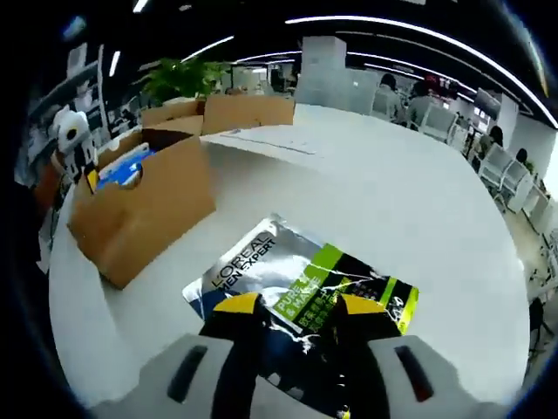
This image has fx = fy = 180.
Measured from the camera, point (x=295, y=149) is 37.3 cm away.
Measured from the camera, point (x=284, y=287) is 13.9 cm away.
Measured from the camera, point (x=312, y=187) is 26.7 cm away.
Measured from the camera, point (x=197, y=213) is 18.8 cm away.
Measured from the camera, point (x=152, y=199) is 13.3 cm away.
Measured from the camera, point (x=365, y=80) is 74.9 cm away.
